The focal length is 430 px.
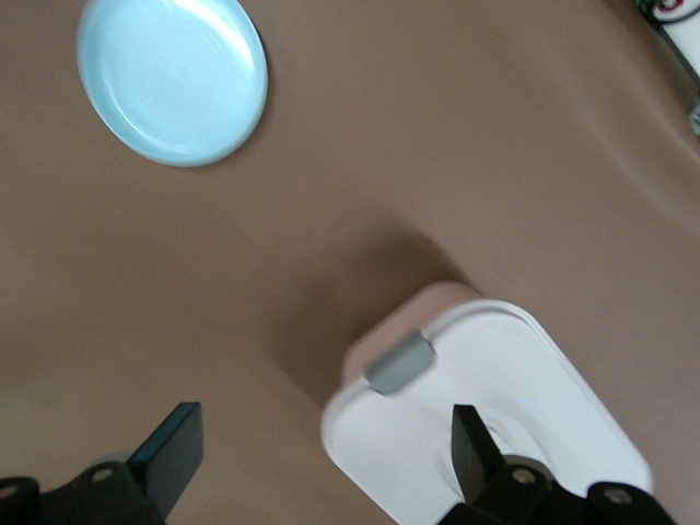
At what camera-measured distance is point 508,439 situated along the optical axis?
415 mm

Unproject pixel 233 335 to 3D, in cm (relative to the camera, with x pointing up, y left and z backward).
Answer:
(-8.6, 15.2, -53.5)

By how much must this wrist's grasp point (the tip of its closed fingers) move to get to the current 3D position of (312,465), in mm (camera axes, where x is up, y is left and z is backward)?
(-218, 48, -433)

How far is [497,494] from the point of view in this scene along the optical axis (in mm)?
97

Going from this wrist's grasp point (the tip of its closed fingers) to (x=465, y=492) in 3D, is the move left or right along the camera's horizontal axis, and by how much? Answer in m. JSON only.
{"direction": "right", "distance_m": 0.045}

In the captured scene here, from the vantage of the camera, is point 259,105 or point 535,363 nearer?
point 535,363

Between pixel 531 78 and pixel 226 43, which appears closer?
pixel 226 43

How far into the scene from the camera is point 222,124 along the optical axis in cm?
45.4

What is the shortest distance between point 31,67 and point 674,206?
2.436ft

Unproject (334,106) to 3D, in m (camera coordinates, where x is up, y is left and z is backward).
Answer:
(0.176, 0.021, -0.463)

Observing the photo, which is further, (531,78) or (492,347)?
(531,78)

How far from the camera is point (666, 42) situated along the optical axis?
1.475ft

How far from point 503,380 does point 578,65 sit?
35.1cm

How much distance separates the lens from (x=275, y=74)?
0.451m

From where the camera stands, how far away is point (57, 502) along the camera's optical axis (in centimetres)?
10.1

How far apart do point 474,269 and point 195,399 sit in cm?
40.0

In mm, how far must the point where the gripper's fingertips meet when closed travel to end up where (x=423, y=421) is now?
265

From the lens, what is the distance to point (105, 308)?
51.7cm

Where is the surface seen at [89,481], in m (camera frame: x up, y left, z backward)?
(-0.052, 0.064, -0.101)

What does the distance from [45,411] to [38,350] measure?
0.090m

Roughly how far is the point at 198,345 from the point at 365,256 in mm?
240

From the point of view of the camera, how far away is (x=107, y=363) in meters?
0.538

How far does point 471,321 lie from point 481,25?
1.030ft

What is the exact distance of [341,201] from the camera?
0.493m

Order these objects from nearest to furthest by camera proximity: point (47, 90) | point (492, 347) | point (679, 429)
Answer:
1. point (492, 347)
2. point (47, 90)
3. point (679, 429)

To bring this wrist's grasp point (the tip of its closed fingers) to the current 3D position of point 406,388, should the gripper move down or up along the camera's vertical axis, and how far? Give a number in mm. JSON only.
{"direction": "down", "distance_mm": 50}

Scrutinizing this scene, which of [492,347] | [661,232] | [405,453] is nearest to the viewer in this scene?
[492,347]
